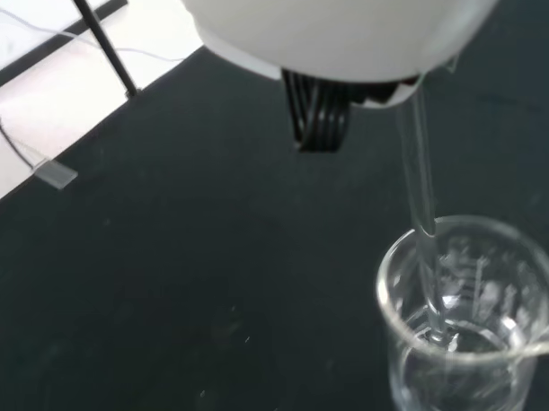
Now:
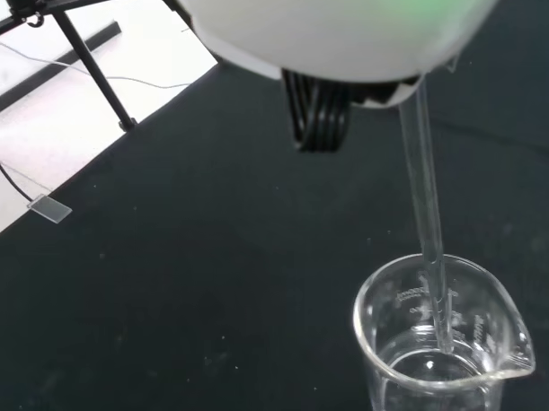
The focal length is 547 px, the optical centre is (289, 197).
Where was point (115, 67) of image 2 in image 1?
[123, 38]
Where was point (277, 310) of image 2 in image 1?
[289, 280]
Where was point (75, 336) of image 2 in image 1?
[78, 305]
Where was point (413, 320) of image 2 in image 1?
[437, 292]
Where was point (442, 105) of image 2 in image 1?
[465, 71]
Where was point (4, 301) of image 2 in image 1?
[6, 267]
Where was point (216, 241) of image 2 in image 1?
[225, 210]
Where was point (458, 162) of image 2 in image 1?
[482, 131]
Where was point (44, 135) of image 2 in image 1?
[49, 108]
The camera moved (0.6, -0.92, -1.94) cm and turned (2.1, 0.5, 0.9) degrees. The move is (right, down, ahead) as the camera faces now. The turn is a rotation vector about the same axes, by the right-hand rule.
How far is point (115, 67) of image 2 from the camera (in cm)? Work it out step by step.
Same point in image 1: (123, 38)
Lens distortion: small
Corrected for the turn = (123, 38) rotated by (-2.1, -0.5, -0.9) degrees = (117, 62)
Shift in y = 62 - 67 = -5 px, too small to triangulate
Estimated depth ≈ 213.3 cm
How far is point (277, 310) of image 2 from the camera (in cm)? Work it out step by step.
Same point in image 1: (289, 280)
Lens distortion: small
Corrected for the turn = (289, 280) rotated by (-2.1, -0.5, -0.9) degrees = (286, 301)
Shift in x = 286 - 277 = 9 px, too small to triangulate
Estimated depth ≈ 37.1 cm
